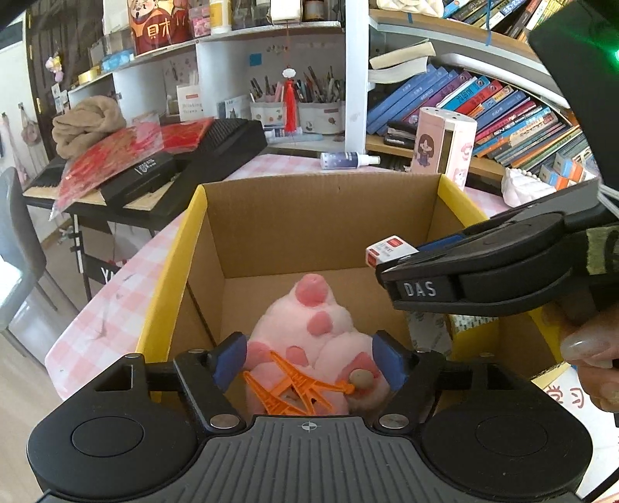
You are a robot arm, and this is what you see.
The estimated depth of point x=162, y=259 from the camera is 34 cm.
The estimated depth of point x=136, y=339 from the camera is 25 cm.
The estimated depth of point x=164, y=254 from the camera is 35 cm.
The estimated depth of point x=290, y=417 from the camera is 6 cm.
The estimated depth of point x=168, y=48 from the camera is 55 cm.
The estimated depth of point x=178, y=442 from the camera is 5 cm.
